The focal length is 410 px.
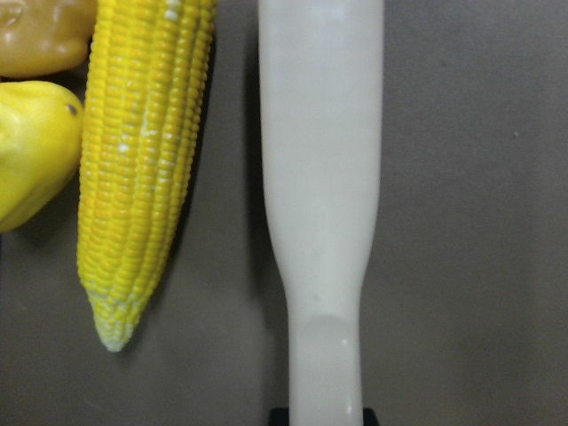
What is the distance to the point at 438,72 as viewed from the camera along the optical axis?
0.182m

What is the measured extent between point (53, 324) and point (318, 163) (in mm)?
200

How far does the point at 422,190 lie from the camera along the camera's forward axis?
0.621 feet

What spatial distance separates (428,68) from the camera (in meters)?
0.183

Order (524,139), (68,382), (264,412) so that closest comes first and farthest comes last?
(524,139) < (264,412) < (68,382)

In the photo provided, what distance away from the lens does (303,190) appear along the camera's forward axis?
0.123 m

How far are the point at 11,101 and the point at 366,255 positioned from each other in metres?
0.161

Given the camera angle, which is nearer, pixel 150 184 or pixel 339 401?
pixel 339 401

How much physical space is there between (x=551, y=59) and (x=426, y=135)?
0.058m

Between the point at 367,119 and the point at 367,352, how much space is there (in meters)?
0.127

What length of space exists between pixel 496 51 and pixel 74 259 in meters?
0.236

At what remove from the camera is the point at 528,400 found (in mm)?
190

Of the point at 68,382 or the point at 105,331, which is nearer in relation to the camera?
the point at 105,331

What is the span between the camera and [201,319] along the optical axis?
21.7 cm

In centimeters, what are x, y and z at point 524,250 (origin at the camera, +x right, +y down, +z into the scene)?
(10.7, 1.8, 18.4)

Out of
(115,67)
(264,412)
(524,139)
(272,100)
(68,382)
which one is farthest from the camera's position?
(68,382)

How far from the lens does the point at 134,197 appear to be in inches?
6.65

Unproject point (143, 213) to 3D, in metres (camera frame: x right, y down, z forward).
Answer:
(-0.059, 0.001, 0.172)

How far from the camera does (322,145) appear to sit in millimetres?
121

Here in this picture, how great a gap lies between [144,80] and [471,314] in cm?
17.6

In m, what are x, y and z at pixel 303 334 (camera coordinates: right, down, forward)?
(0.006, 0.038, 0.126)

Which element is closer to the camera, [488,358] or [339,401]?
[339,401]

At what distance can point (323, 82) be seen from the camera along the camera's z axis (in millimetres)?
119
